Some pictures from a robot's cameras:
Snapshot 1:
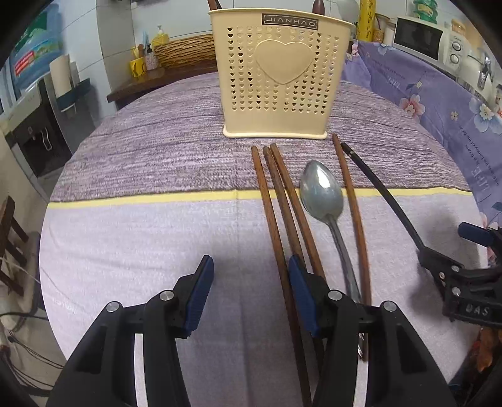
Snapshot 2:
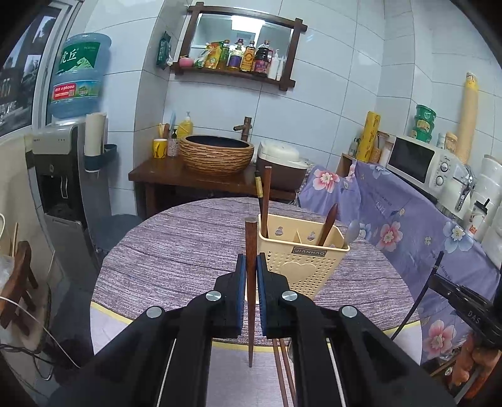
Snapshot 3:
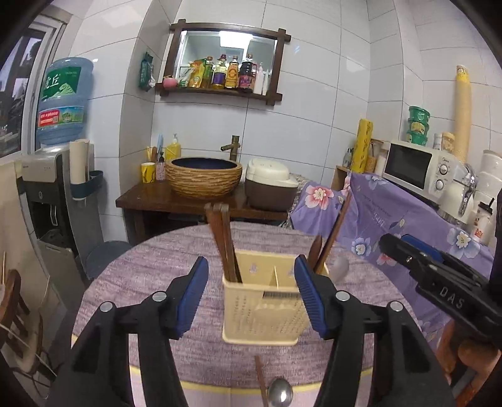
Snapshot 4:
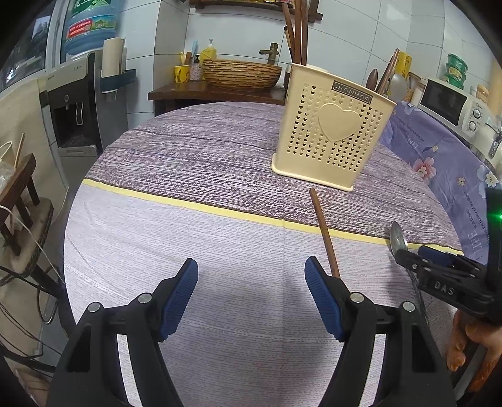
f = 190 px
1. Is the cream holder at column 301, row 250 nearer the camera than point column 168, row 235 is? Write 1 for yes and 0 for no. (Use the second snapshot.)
1
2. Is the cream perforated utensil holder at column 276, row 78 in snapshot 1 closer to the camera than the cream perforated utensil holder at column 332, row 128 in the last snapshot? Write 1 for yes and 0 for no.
1
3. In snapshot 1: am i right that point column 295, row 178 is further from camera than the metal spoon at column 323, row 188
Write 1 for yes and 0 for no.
1
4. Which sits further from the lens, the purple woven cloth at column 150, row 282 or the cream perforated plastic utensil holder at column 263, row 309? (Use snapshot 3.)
the purple woven cloth
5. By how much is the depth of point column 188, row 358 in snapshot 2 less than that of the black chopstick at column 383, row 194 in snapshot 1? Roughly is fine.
123 mm
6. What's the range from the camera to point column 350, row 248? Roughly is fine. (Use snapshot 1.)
approx. 132 mm
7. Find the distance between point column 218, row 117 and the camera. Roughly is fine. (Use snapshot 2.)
approx. 1094 mm
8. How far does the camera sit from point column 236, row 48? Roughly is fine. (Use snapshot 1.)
approx. 134 mm
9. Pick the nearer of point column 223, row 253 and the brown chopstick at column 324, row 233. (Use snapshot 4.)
point column 223, row 253
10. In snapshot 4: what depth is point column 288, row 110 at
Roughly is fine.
approx. 206 mm
